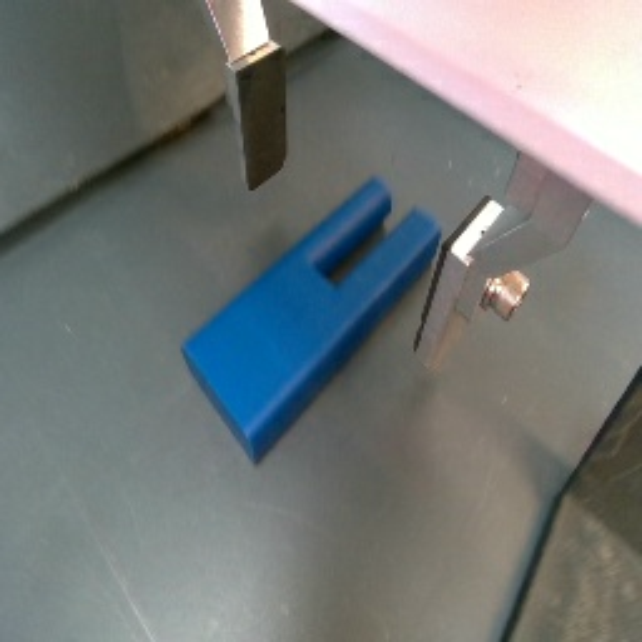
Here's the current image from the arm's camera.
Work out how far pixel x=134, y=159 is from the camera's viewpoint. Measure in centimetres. 19.8
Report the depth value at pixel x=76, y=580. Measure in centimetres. 11.0
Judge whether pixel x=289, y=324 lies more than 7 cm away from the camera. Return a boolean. True
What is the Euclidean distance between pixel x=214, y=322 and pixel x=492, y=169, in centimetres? 15.6
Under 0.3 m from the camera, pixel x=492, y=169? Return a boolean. True
